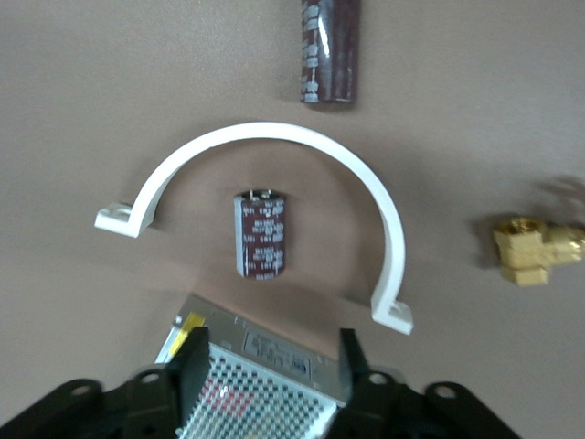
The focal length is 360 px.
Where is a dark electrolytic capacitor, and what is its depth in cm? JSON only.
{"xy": [259, 208], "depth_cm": 19.3}
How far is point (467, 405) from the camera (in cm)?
9.9
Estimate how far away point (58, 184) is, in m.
0.22
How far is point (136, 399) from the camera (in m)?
0.10
